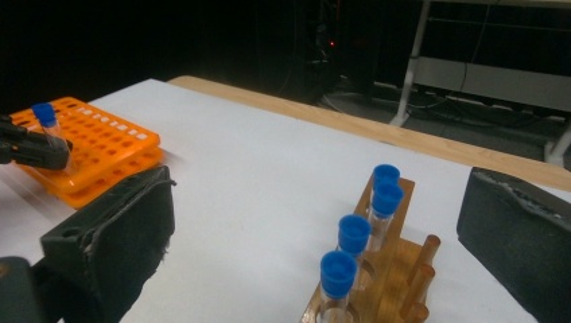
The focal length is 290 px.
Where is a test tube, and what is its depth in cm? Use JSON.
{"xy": [338, 261], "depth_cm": 13.7}
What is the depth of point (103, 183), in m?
0.341
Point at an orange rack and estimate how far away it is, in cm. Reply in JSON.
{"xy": [116, 151], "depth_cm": 35.5}
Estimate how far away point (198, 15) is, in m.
1.573
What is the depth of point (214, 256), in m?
0.285
